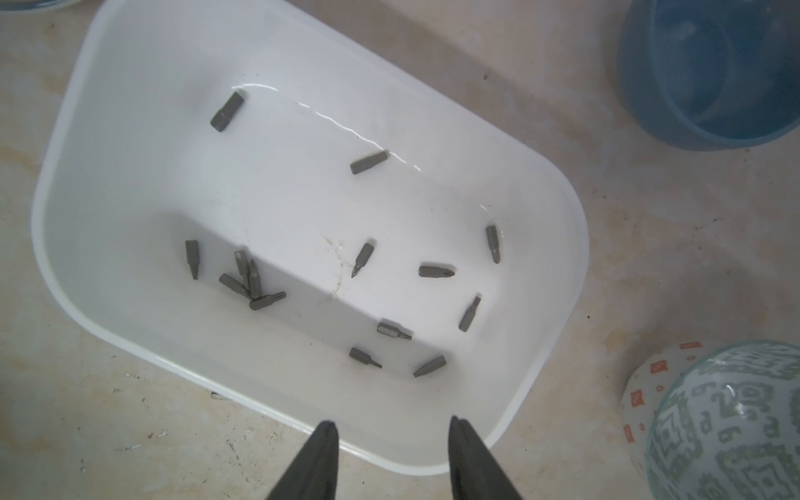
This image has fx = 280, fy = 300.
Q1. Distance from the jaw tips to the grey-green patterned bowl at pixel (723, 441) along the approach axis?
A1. ~6.7 centimeters

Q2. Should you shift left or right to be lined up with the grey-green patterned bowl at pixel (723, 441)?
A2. right

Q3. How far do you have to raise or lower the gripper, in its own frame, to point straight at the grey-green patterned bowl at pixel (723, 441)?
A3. down: 11.1 centimeters

